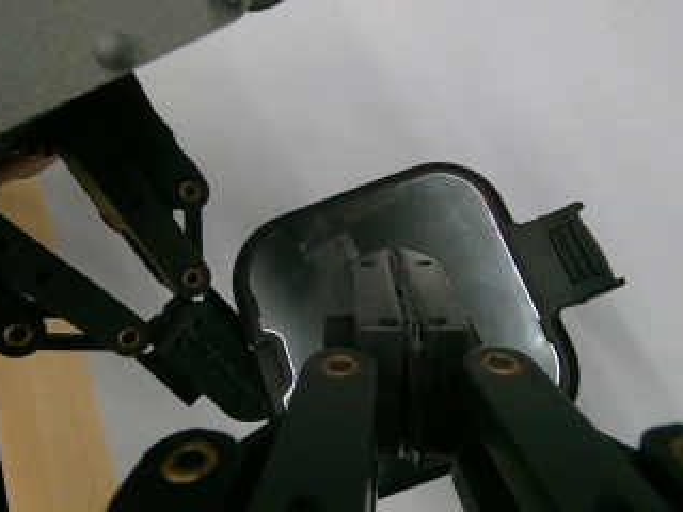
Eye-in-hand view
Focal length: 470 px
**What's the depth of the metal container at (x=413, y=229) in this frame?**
0.111 meters, roughly.

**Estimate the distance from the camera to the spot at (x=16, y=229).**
It's about 0.100 meters away.

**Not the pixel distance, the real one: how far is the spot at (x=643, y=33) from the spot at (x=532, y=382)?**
Roughly 0.238 meters.

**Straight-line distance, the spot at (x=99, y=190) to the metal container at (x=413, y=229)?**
~0.075 meters

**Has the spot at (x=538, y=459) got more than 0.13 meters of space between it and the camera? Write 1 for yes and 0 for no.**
0

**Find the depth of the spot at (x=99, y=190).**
Somewhere near 0.110 meters.

